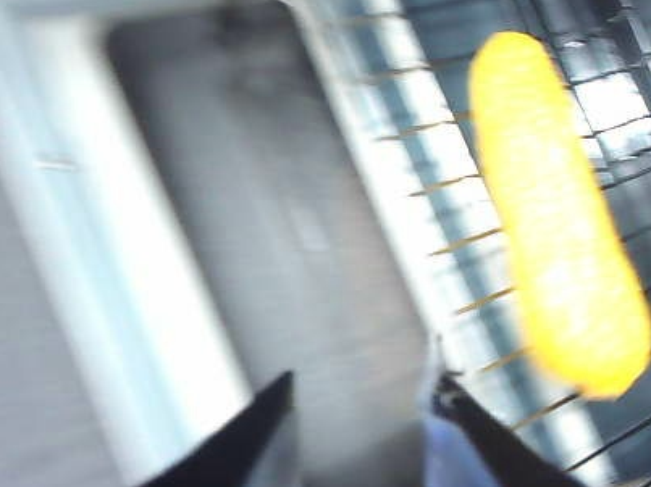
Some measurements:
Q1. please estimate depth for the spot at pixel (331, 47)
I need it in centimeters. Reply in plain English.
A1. I'd say 36.2 cm.

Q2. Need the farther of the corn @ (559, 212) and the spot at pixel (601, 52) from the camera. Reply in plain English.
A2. The spot at pixel (601, 52) lies farther out.

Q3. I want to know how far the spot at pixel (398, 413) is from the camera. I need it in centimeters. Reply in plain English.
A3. Looks like 32.6 cm.

